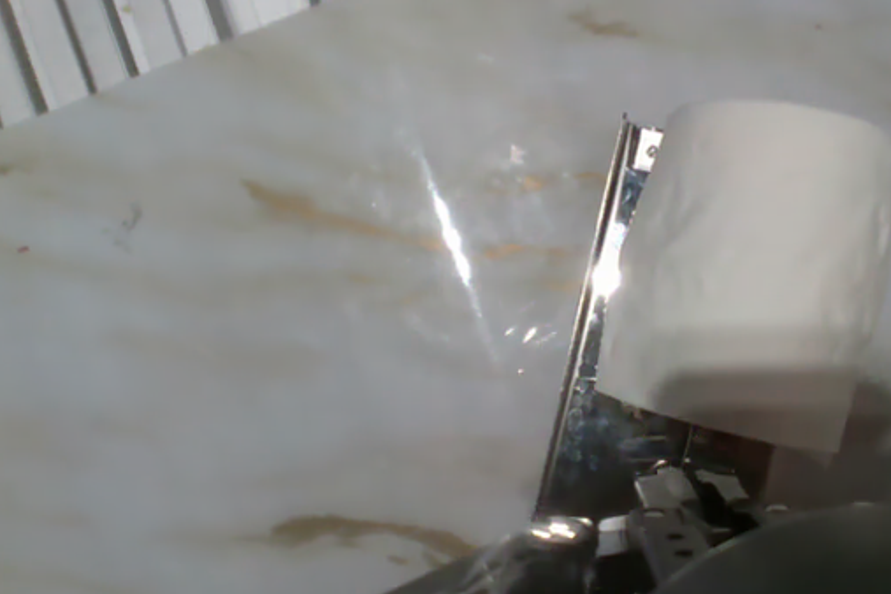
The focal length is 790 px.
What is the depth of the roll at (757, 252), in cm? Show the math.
Actual size ≈ 10.6 cm
Edge pixels: (712, 428), (795, 106)
Size in pixels = sqrt((795 - 712)^2 + (428 - 106)^2) = 333 px
Depth = focal length * actual size / size in pixels = 790 * 10.6 / 333 = 25.1 cm
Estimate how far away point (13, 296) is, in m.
0.366
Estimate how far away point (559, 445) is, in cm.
36.2
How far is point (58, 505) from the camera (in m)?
0.367
